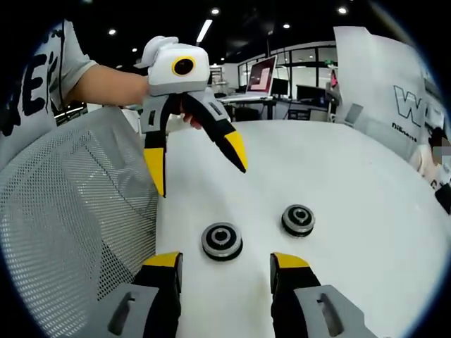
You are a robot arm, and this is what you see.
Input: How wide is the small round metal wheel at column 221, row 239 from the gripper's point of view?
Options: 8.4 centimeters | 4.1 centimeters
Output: 4.1 centimeters
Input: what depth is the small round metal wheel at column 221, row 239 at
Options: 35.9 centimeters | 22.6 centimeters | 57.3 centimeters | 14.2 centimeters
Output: 14.2 centimeters
